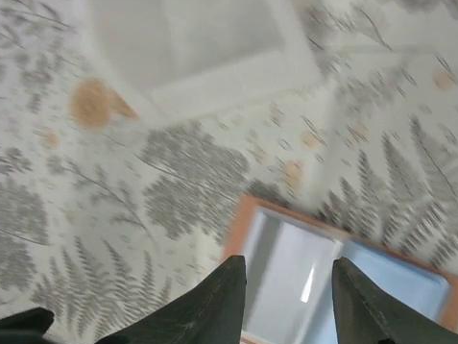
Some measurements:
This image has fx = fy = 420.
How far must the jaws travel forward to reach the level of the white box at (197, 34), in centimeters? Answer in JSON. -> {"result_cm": 20.4}
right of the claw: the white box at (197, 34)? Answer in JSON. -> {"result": false}
